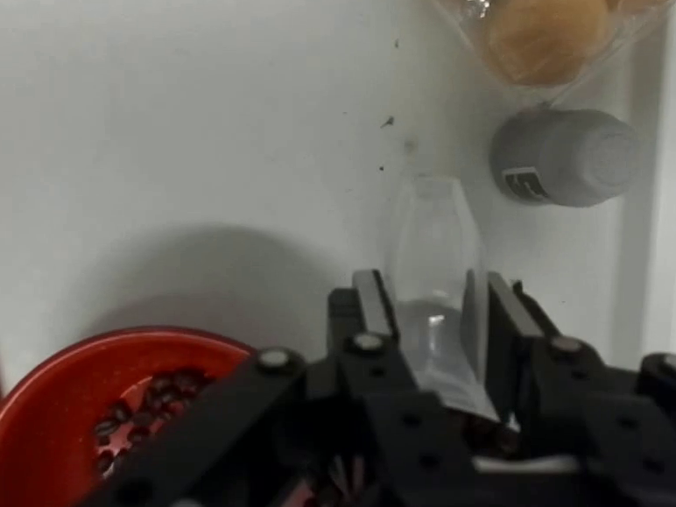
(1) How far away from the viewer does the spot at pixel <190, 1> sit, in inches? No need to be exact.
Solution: 11 in, roughly.
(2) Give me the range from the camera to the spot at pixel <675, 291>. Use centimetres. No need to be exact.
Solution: Approximately 33 cm.
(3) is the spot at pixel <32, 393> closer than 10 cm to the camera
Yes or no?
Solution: no
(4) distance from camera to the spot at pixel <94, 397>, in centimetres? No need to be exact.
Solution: 29 cm, roughly.
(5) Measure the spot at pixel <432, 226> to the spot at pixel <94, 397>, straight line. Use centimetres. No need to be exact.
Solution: ~19 cm
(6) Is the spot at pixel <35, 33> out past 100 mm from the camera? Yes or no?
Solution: yes
